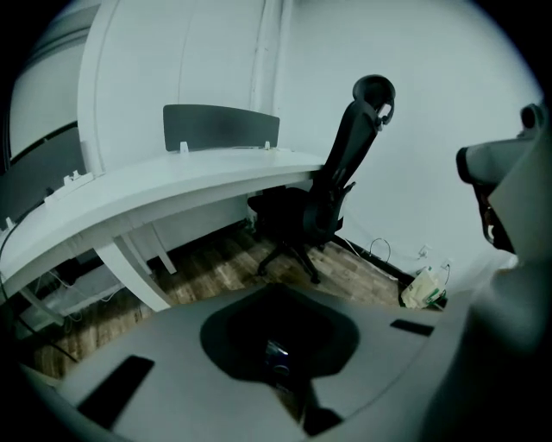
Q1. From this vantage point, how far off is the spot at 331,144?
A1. The spot at 331,144 sits about 91.9 centimetres away.

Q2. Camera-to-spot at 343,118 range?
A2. It's about 30.7 centimetres away.

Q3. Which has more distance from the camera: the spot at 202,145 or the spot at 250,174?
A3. The farther one is the spot at 202,145.

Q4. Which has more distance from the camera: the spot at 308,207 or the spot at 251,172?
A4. The more distant is the spot at 308,207.

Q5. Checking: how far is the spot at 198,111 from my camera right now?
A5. The spot at 198,111 sits about 50.2 centimetres away.

